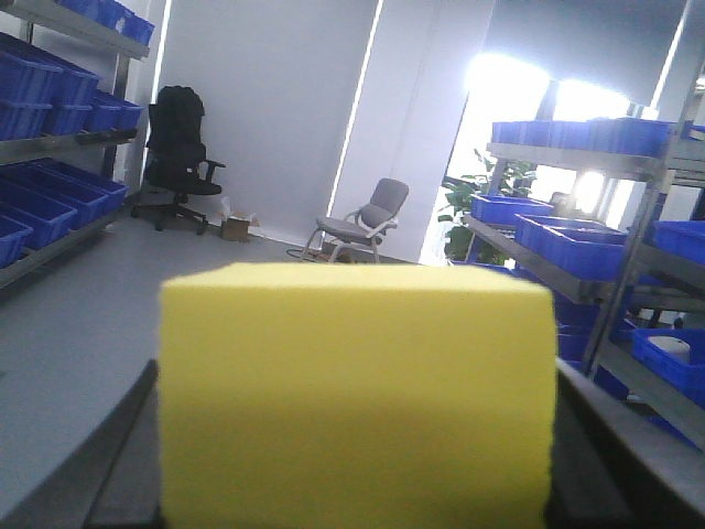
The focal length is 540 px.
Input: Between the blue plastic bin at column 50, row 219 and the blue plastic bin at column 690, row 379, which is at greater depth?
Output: The blue plastic bin at column 50, row 219
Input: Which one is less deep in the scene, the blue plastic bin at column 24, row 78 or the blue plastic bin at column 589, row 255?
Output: The blue plastic bin at column 24, row 78
